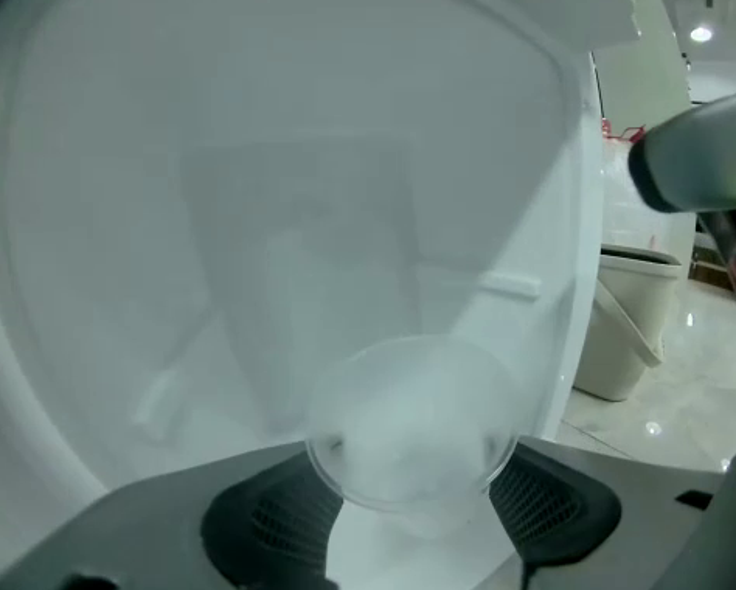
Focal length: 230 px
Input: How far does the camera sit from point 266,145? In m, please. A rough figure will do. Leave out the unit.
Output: 0.17
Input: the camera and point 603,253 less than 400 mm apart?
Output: yep
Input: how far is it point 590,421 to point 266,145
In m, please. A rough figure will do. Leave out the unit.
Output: 0.49
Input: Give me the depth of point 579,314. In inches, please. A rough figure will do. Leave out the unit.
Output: 5
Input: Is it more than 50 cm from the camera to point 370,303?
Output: nope
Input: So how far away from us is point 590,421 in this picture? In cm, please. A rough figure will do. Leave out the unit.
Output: 20
